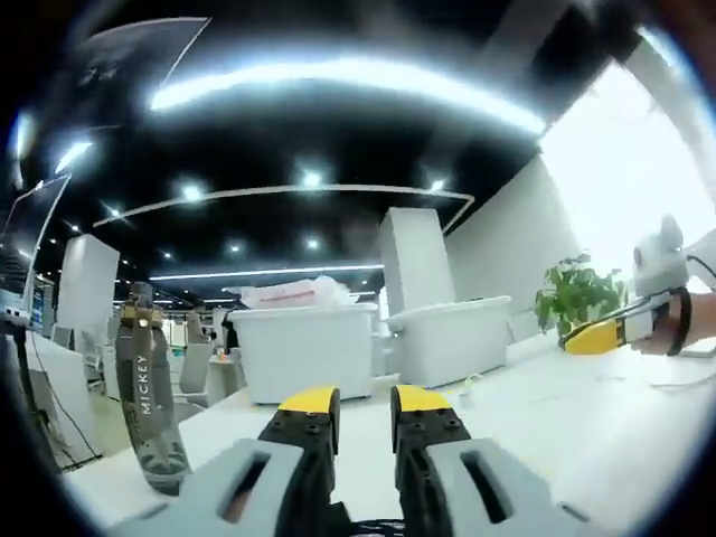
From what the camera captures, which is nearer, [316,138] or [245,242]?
[316,138]

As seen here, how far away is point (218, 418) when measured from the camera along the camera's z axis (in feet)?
1.292

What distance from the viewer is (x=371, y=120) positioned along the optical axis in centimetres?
207.9

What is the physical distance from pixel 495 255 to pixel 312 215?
9.505ft

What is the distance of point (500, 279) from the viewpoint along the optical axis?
311.9 cm

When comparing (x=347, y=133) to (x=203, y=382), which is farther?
(x=347, y=133)

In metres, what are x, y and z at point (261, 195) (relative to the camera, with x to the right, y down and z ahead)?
(-1.461, -1.073, 2.928)

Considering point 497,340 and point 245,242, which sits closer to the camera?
point 497,340

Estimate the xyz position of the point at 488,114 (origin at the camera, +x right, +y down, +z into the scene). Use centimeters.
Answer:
(132.7, -171.7, 188.5)

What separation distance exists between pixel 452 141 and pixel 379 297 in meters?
3.983

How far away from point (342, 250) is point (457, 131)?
3.127m

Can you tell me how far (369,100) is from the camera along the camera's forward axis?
1.838m

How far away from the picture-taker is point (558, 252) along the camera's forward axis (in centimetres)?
204.3

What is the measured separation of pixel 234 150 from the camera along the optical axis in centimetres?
213.5

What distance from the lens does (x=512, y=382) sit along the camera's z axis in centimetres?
47.7

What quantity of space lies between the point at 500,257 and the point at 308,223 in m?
3.066

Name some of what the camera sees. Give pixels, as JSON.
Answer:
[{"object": "desktop", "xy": [559, 431]}, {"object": "dark bottle marked MICKEY", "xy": [152, 397]}, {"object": "green plant", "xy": [576, 293]}]

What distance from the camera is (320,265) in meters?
5.066
